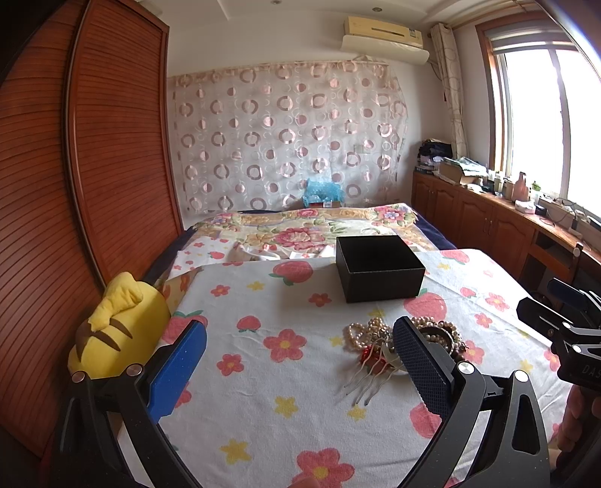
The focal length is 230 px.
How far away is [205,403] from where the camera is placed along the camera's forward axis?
0.203 meters

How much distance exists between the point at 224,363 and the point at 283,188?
2.042 m

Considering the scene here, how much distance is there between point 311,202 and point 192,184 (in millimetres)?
1191

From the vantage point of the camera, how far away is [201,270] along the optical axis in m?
0.458

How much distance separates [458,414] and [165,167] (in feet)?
4.659

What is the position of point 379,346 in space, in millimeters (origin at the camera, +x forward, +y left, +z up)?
(258, -98, -112)

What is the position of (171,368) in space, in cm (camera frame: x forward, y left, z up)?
(7.1, 5.0, -4.4)

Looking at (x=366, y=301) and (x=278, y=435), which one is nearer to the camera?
(x=278, y=435)

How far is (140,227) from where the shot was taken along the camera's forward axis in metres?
0.867

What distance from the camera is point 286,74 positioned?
1.627 meters

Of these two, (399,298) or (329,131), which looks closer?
(399,298)

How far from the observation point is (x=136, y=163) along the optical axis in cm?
79.8

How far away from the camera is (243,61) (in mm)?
1533

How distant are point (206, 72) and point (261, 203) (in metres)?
1.480

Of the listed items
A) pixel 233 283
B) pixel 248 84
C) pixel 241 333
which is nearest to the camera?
pixel 241 333

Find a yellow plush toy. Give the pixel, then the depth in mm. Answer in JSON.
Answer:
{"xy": [120, 330], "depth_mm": 401}

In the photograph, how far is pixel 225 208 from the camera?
2186mm

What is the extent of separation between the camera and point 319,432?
17.7 cm

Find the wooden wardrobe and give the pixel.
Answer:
(112, 150)

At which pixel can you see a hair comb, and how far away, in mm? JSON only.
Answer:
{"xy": [370, 379], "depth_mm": 229}
